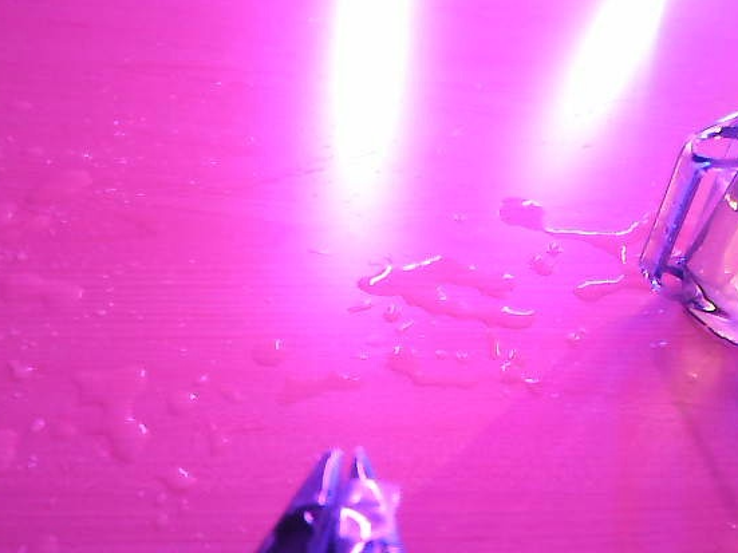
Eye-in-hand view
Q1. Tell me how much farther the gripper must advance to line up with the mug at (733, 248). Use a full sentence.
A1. The along-axis distance from the fingertips to the mug at (733, 248) works out to 17.2 cm.

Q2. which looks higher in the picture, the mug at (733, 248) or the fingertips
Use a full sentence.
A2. In the picture, the mug at (733, 248) appears higher than the fingertips.

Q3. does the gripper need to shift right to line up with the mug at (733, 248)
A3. yes

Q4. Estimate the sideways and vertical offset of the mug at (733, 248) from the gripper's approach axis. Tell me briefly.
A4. Move the gripper 15.5 cm right and 5.9 cm down.

